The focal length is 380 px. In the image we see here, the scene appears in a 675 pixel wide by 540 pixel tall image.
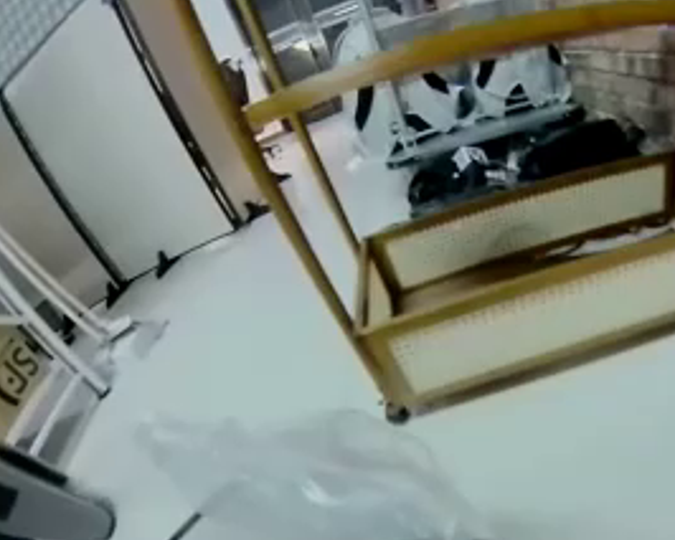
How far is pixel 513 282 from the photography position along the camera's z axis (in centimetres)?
41.8

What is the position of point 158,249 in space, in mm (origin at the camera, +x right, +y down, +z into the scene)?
(-961, -130, 2146)

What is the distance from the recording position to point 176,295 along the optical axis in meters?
1.67

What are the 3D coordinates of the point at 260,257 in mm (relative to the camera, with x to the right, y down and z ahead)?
(-291, -51, 1527)

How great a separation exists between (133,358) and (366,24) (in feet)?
4.05

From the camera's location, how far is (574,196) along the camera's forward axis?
2.058 feet

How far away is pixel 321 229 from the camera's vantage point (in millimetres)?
1473

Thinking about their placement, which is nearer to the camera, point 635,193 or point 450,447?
point 450,447

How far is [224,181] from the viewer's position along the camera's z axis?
6.432 feet

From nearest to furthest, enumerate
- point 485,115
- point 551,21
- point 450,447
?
point 551,21 → point 450,447 → point 485,115

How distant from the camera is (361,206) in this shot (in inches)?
58.95

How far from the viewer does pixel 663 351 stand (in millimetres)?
420

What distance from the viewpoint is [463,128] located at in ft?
3.84

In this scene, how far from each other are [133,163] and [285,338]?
1465mm

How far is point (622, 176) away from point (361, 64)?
1.834 ft

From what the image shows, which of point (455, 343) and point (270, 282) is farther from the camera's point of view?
point (270, 282)

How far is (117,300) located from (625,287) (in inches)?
95.15

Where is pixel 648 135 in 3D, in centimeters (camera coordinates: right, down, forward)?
(68.8, -36.3, 71.7)

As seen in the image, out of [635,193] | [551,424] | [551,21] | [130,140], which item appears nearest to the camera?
[551,21]

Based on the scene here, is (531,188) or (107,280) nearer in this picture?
(531,188)

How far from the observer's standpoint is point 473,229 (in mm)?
683

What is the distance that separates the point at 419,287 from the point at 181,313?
1025mm

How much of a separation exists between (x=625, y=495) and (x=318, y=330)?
0.70m
